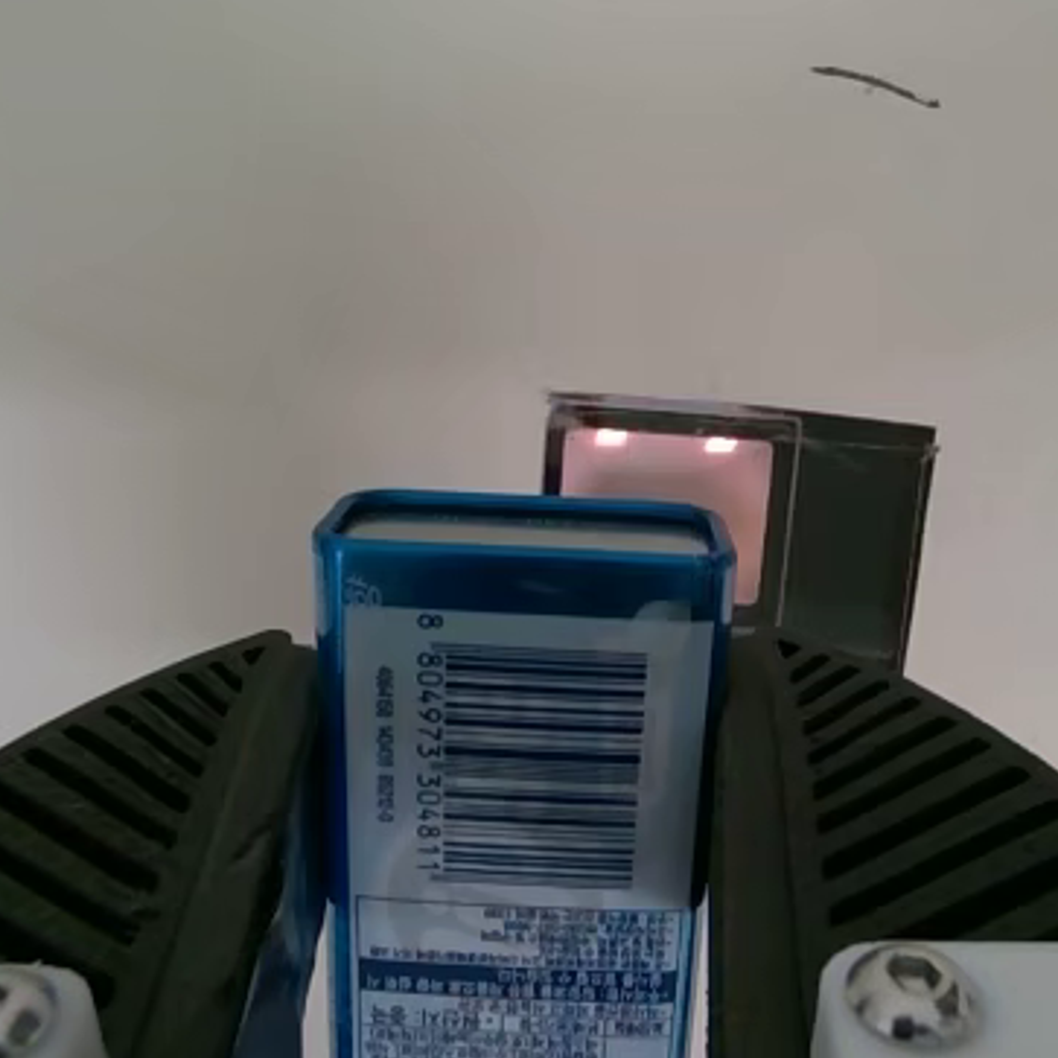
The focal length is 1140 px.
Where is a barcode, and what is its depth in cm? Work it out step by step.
Position in the image: (543, 724)
Edge pixels: (441, 762), (639, 771)
Size in pixels = sqrt((639 - 441)^2 + (771 - 762)^2) = 198 px
Actual size ≈ 2.0 cm
Distance = focal length * actual size / size in pixels = 1140 * 2.0 / 198 = 11.5 cm
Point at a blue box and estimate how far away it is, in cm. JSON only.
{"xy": [523, 651], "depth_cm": 11.0}
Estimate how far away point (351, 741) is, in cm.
11.2
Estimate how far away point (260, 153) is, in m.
0.176
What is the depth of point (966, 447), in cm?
20.6
